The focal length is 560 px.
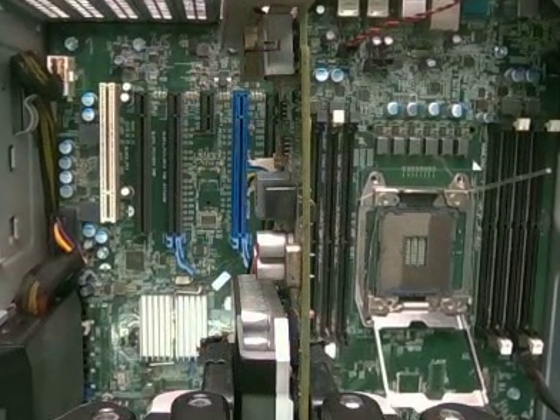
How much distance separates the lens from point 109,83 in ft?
1.123

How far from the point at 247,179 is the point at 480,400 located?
0.193m

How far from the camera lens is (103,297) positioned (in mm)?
361

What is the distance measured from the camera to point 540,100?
0.375 meters

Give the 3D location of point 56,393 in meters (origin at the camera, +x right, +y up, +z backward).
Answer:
(-0.119, -0.098, -0.293)

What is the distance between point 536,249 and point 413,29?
165 mm

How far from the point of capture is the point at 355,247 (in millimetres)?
375

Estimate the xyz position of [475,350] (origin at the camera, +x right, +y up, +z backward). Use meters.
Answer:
(0.120, -0.087, -0.362)

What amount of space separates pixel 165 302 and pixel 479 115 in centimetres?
23.6

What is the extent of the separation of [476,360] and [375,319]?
2.53 inches

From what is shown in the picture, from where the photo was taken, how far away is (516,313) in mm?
392

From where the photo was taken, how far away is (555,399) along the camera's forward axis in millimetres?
389

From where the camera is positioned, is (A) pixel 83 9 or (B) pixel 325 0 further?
(B) pixel 325 0

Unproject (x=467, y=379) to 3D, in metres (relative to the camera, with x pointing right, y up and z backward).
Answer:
(0.127, -0.115, -0.399)

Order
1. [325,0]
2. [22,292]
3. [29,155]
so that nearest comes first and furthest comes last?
[22,292] → [29,155] → [325,0]

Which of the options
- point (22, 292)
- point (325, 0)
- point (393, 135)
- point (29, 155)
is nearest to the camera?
point (22, 292)

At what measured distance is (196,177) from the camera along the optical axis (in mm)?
357

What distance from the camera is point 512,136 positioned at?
0.371m

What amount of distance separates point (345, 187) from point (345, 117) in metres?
0.047

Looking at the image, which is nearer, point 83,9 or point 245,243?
point 83,9

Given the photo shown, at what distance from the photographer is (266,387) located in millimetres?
123

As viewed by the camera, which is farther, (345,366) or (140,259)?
(345,366)

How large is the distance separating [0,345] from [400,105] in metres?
0.268
